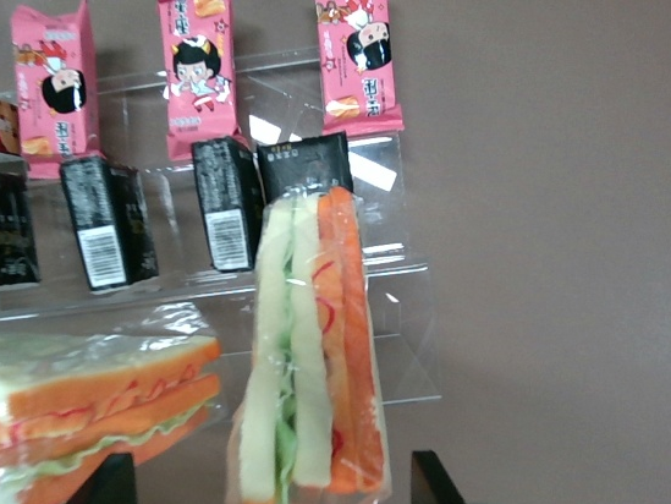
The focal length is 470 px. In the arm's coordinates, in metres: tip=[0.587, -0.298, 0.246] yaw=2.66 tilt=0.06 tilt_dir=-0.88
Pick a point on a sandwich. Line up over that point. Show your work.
Sandwich: pixel (309, 368)
Where the gripper would land: (279, 449)
Gap right in the image ≈ 0.009 m
Gap up in the image ≈ 0.022 m
Image right, in the arm's axes = (cos(yaw), sin(yaw)) = (cos(2.66), sin(2.66)) = (-0.886, 0.463)
Image up, in the arm's axes = (-sin(yaw), cos(yaw)) = (-0.463, -0.886)
Move = gap right * image right + gap up * image up = 0.009 * (-0.886, 0.463) + 0.022 * (-0.463, -0.886) = (-0.018, -0.015) m
Target = tip + move = (0.587, -0.298) + (-0.018, -0.015) = (0.569, -0.313) m
Length of the move = sqrt((-0.018)^2 + (-0.015)^2) = 0.023 m
Lined up to begin with (within 0.02 m)? 0.023 >= 0.02, so no
